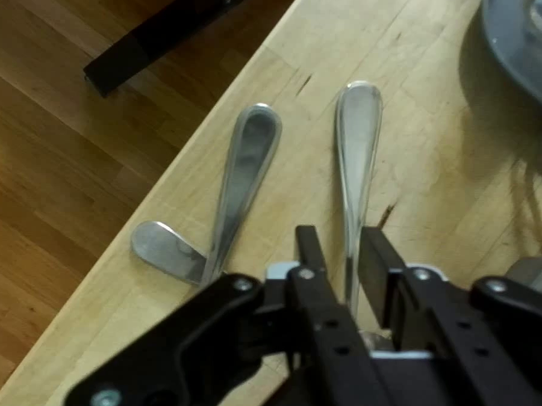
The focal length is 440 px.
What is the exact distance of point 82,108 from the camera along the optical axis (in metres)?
1.066

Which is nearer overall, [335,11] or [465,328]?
[465,328]

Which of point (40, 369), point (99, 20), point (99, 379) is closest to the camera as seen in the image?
point (99, 379)

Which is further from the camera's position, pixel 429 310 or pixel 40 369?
pixel 40 369

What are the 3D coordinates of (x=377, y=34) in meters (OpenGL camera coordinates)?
(0.053, 0.085, -0.224)

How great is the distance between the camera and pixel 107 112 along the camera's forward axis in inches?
42.23

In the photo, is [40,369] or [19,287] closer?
[40,369]

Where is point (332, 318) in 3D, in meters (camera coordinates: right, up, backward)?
(0.014, -0.026, -0.099)

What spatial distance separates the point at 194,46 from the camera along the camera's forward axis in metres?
1.080

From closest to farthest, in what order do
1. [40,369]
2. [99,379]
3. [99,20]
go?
[99,379]
[40,369]
[99,20]

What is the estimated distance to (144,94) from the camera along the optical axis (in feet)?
3.535

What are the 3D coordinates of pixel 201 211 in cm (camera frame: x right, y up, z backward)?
(-3.5, -0.4, -22.0)

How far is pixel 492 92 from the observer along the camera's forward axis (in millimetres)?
234

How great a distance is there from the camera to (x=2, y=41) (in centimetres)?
103.9

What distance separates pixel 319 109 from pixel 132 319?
142mm

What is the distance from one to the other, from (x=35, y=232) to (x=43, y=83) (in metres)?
0.364

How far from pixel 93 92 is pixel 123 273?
3.185ft

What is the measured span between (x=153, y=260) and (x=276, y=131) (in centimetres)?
8.9

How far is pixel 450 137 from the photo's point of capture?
233 millimetres

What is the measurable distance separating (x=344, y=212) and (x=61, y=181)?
1013 mm

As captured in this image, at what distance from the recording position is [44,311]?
1.092 meters

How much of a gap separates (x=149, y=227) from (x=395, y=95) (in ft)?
0.461

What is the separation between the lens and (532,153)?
0.238 meters
